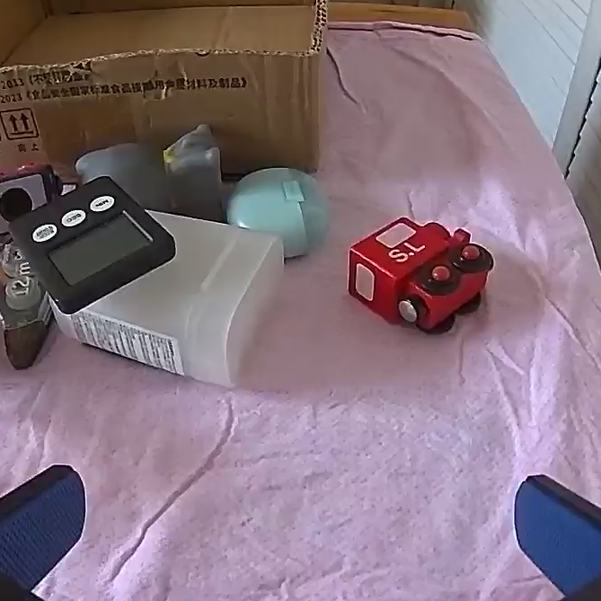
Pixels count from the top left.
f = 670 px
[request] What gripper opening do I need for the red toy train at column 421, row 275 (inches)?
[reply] Somewhere near 2.4 in.
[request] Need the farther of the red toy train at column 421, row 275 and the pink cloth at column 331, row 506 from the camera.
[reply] The red toy train, I'd say.
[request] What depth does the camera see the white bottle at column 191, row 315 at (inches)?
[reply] It's roughly 9.9 in from the lens.
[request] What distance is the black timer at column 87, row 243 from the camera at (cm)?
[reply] Roughly 25.9 cm from the viewpoint.
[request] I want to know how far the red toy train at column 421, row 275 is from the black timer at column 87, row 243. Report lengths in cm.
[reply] approx 14.0 cm
